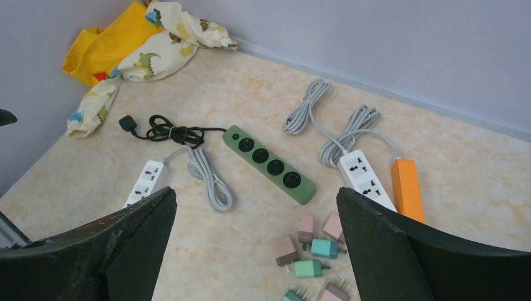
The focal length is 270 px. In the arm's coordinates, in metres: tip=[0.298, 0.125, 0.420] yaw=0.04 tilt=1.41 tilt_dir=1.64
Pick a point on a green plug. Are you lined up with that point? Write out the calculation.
Green plug: at (309, 268)
Where the gripper would land if it went straight down: (294, 276)
Offset right in the image ≈ 0.026 m
Offset up in the image ≈ 0.008 m
Image right, in the arm's axes = (cos(yaw), sin(yaw)) = (cos(0.04), sin(0.04)) = (0.999, 0.040)
Image up, in the arm's axes = (-sin(yaw), cos(yaw)) = (-0.040, 0.999)
Move = offset right · image right + offset up · image up = 0.026 · (0.999, 0.040) + 0.008 · (-0.040, 0.999) = (0.026, 0.009) m
Goal = tip + move = (0.298, 0.125) + (0.026, 0.009) = (0.324, 0.134) m
Distance to move = √(0.026² + 0.009²) = 0.028 m
Lined up (within 0.02 m)? 0.028 ≥ 0.02, so no
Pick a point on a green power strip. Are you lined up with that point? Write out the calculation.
Green power strip: at (290, 180)
Where the gripper would land if it went straight down: (294, 276)
Offset right in the image ≈ 0.002 m
Offset up in the image ≈ 0.178 m
Image right, in the arm's axes = (cos(yaw), sin(yaw)) = (cos(0.04), sin(0.04)) = (0.999, 0.040)
Image up, in the arm's axes = (-sin(yaw), cos(yaw)) = (-0.040, 0.999)
Move = offset right · image right + offset up · image up = 0.002 · (0.999, 0.040) + 0.178 · (-0.040, 0.999) = (-0.005, 0.178) m
Goal = tip + move = (0.298, 0.125) + (-0.005, 0.178) = (0.293, 0.303) m
Distance to move = √((-0.005)² + 0.178²) = 0.178 m
Lined up (within 0.02 m)? 0.178 ≥ 0.02, so no
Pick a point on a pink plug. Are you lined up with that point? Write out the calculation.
Pink plug: at (307, 219)
Where the gripper would land if it went straight down: (294, 276)
Offset right in the image ≈ 0.030 m
Offset up in the image ≈ 0.094 m
Image right, in the arm's axes = (cos(yaw), sin(yaw)) = (cos(0.04), sin(0.04)) = (0.999, 0.040)
Image up, in the arm's axes = (-sin(yaw), cos(yaw)) = (-0.040, 0.999)
Move = offset right · image right + offset up · image up = 0.030 · (0.999, 0.040) + 0.094 · (-0.040, 0.999) = (0.026, 0.095) m
Goal = tip + move = (0.298, 0.125) + (0.026, 0.095) = (0.324, 0.220) m
Distance to move = √(0.026² + 0.095²) = 0.098 m
Lined up (within 0.02 m)? 0.098 ≥ 0.02, so no
